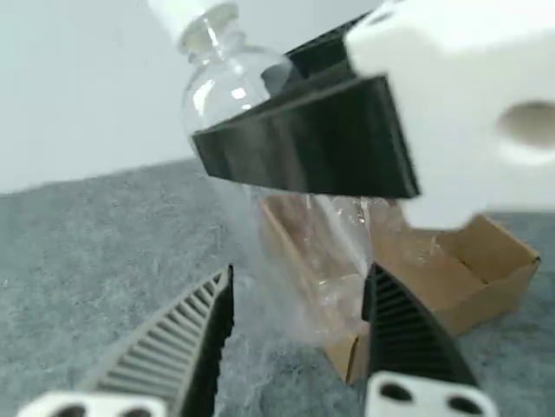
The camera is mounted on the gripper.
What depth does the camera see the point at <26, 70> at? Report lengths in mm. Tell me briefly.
Looks like 387 millimeters.
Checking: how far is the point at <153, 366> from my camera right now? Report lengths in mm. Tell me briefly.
It's 84 millimeters away.
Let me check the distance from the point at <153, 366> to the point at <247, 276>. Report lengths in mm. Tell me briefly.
Roughly 227 millimeters.
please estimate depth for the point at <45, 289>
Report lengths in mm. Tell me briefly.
Depth: 315 millimeters.
